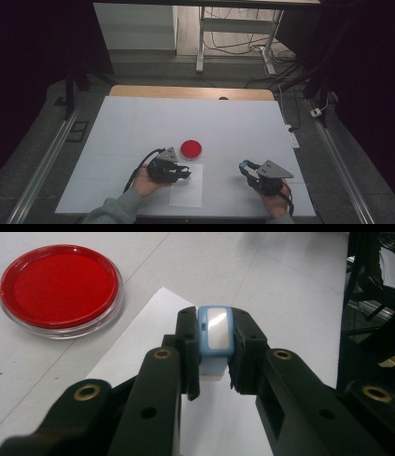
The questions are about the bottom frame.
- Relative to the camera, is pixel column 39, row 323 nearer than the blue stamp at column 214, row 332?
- No
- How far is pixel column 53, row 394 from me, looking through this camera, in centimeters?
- Close to 12.7 centimeters.
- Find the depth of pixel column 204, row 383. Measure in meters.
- Roughly 0.150 meters.
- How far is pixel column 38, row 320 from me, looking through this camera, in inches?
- About 5.1 inches.
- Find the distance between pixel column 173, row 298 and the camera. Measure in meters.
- Roughly 0.176 meters from the viewpoint.
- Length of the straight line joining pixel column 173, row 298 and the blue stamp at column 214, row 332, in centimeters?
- Roughly 9.0 centimeters in a straight line.
